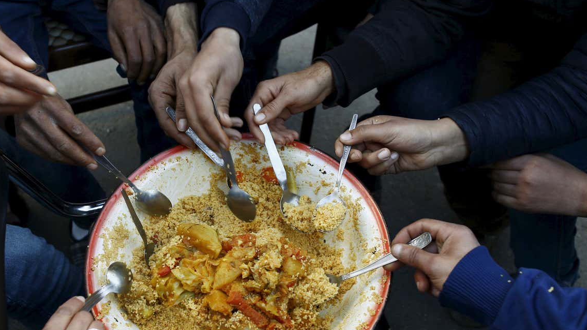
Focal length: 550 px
Okay, the spot at pixel (402,97) versus the spot at pixel (563,193): which one's closer to the camera?

spot at pixel (563,193)

The metal spoon near (234,190): more than 50 centimeters from the lens or not? (Y/N)

Y.

Not the pixel distance, the real one: how far is the spot at pixel (299,84) from the metal spoon near (234,190)? [centimeters]

20.4

What depth does the camera see the spot at pixel (299,84) at? [centimeters]

87.5

What distance is the spot at pixel (195,167) from the camera at? [centimeters]

85.5

